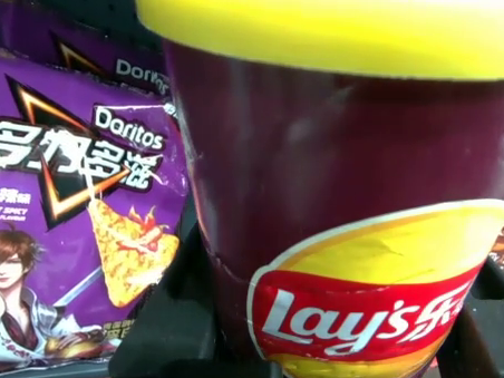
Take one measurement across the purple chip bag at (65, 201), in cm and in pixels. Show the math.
Physical size ~ 20.5 cm
Edge pixels: (65, 71), (65, 361)
Apparent size = 361 - 71 = 290 px
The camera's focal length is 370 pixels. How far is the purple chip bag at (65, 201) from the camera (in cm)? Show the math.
Distance = focal length * physical size / apparent size = 370 * 20.5 / 290 = 26.2 cm
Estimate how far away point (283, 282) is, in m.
0.063
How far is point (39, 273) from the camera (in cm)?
23.5
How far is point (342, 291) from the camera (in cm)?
6.2
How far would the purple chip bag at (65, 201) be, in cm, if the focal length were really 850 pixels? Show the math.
Distance = focal length * physical size / apparent size = 850 * 20.5 / 290 = 60.1 cm
